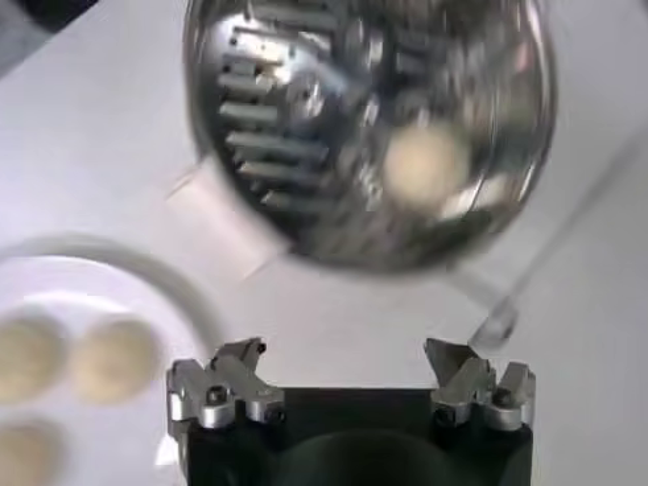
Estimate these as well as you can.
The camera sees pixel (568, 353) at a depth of 0.566 metres.
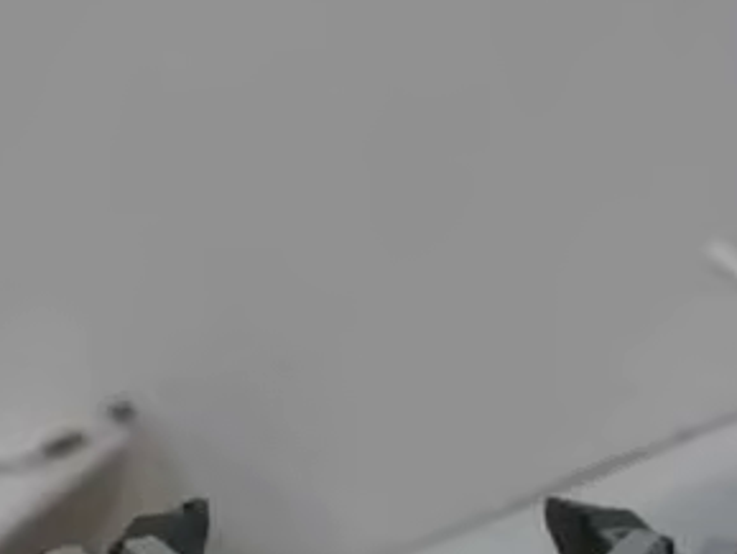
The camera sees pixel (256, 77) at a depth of 0.669 metres.
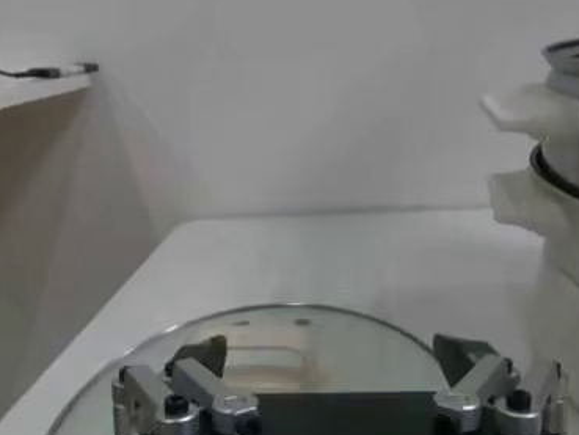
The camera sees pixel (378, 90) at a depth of 0.639 metres.
